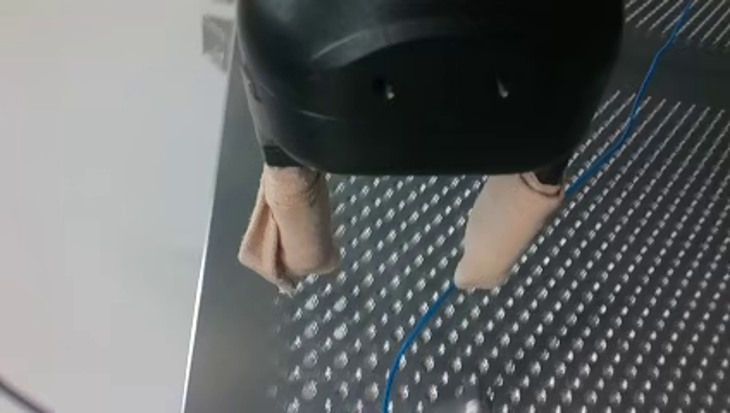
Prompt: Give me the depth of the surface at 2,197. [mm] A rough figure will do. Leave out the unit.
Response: 353

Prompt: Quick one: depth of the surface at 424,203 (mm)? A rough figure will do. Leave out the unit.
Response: 430

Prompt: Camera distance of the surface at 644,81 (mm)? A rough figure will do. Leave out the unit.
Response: 596

